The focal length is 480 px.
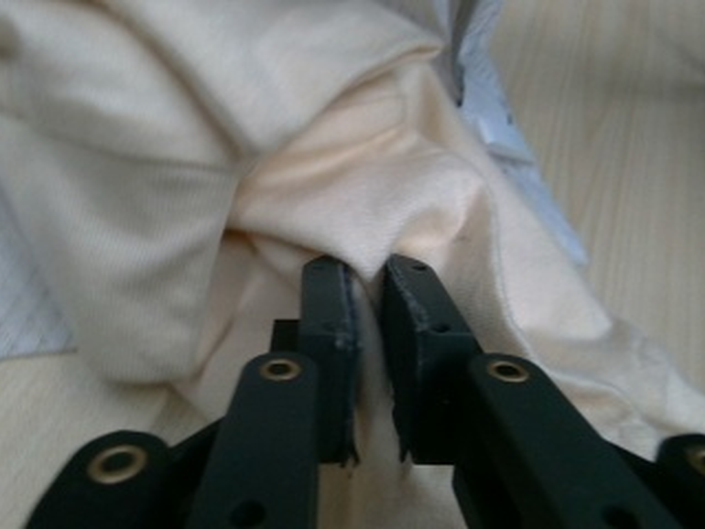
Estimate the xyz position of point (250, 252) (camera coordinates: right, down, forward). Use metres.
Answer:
(-0.025, -0.003, 0.115)

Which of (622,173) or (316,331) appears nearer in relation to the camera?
(316,331)

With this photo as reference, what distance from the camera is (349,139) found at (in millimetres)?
109

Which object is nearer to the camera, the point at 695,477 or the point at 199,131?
the point at 695,477

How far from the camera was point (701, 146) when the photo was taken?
22.7 centimetres

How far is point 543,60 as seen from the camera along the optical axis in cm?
23.0

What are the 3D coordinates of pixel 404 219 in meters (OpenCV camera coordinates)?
(0.010, -0.009, 0.099)

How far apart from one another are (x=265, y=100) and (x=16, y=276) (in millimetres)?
86

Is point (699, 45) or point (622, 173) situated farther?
point (699, 45)

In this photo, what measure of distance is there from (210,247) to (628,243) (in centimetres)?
16.0

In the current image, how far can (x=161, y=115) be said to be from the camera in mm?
81

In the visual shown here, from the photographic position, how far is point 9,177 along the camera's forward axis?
8.8cm

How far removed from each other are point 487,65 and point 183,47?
0.17 meters

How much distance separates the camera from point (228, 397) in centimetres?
9.7

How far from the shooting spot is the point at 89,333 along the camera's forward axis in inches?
3.61

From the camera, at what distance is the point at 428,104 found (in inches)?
5.12

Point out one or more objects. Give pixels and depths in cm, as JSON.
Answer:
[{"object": "cream cloth", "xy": [219, 155], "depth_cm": 8.6}]

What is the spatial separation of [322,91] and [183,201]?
0.04 metres
